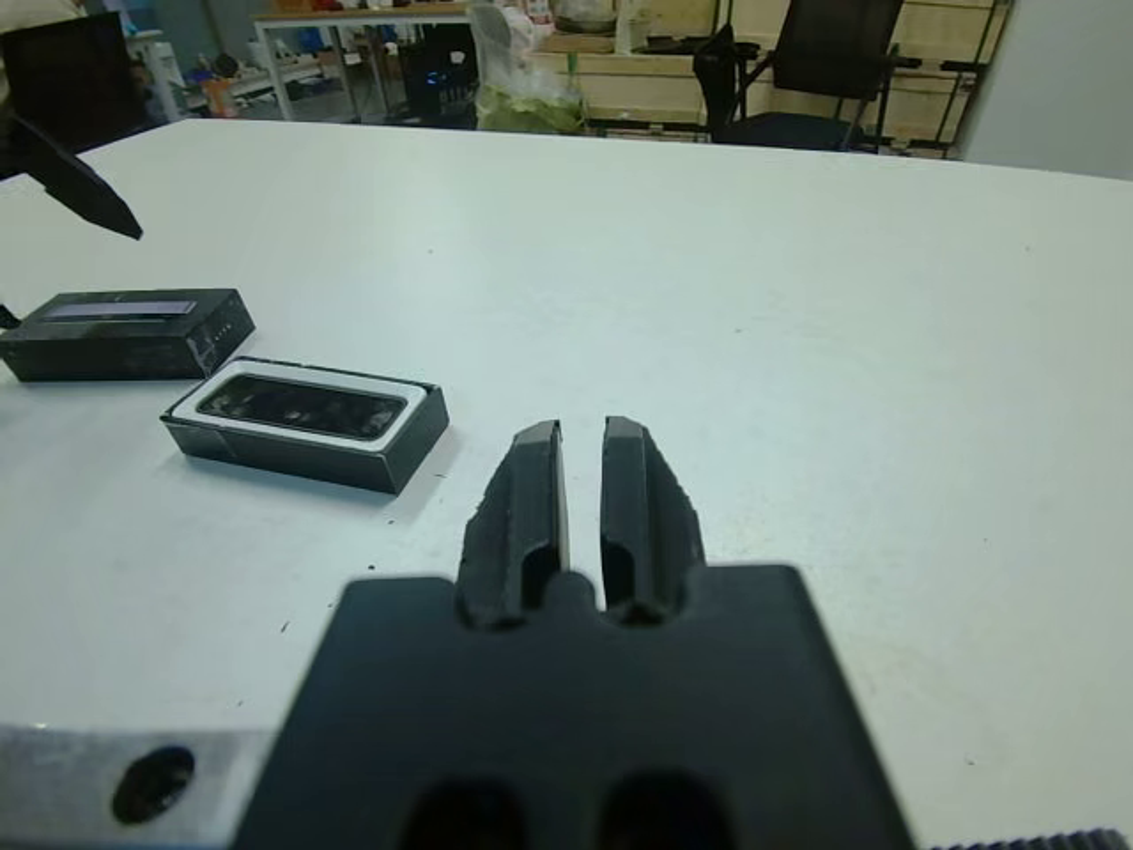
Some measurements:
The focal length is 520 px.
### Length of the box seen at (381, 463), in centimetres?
11.1 centimetres

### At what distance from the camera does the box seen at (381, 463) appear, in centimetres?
20.1 centimetres

